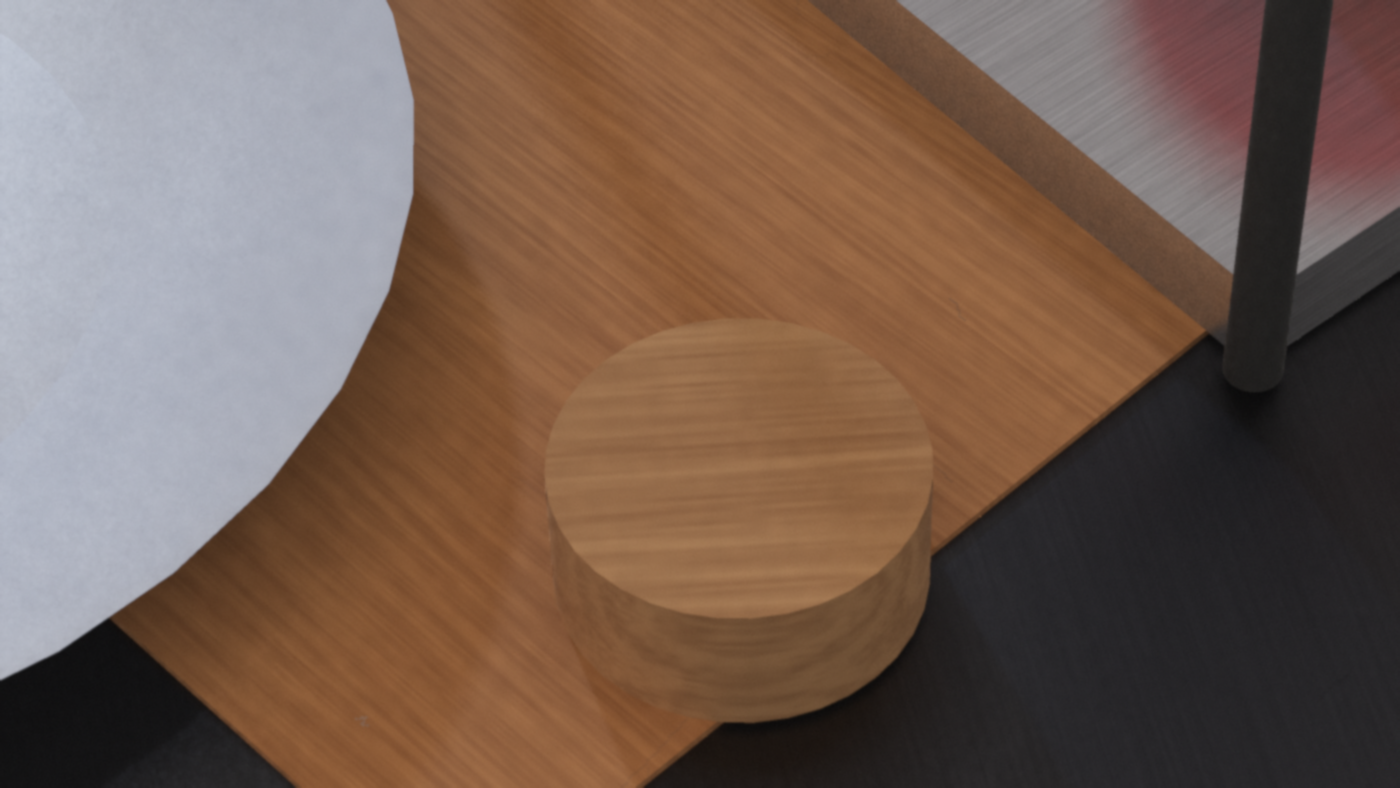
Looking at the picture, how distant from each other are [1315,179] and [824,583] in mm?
101

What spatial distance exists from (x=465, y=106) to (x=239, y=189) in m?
0.04

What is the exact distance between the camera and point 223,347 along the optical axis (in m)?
0.53

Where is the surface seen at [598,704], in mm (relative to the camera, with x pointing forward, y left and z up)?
(505, 13, -40)

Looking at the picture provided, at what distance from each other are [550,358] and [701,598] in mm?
66

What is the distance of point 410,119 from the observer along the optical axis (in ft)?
1.79

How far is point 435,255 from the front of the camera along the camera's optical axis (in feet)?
1.83

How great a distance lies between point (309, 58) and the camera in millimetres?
560

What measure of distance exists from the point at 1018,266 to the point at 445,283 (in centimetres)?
8.0

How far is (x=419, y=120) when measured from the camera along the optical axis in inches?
22.59

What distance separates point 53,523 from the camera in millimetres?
511

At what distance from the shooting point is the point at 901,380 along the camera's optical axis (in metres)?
0.54

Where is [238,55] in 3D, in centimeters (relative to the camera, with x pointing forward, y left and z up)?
(56.5, 6.6, 4.8)

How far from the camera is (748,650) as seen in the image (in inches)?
19.35

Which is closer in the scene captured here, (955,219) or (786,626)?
(786,626)

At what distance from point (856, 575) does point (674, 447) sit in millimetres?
31

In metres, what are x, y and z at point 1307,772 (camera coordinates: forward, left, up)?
(0.498, -0.076, -0.047)

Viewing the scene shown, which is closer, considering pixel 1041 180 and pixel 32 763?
pixel 32 763

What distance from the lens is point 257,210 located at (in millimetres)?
546
